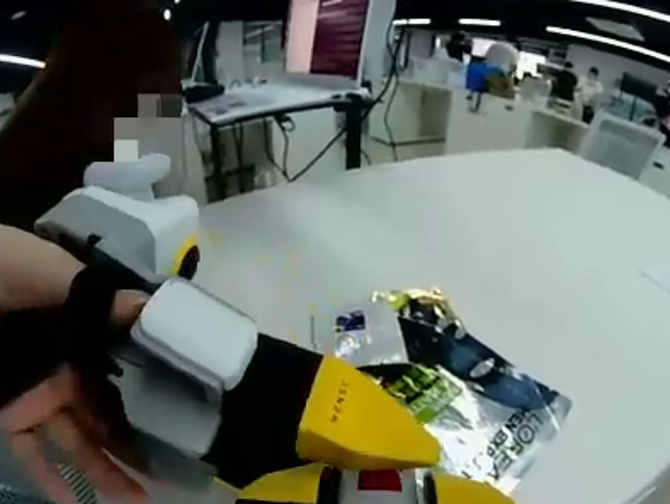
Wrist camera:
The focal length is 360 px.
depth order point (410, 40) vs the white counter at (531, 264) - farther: point (410, 40)
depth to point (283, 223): 0.43 metres
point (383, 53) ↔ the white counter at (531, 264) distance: 0.44 metres
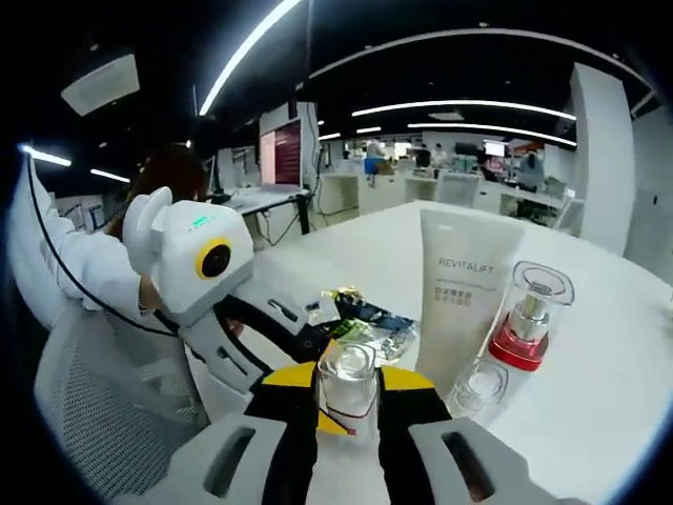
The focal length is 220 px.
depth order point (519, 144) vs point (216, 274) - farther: point (519, 144)
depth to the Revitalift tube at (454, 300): 0.12 metres
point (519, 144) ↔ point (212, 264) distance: 6.00 metres
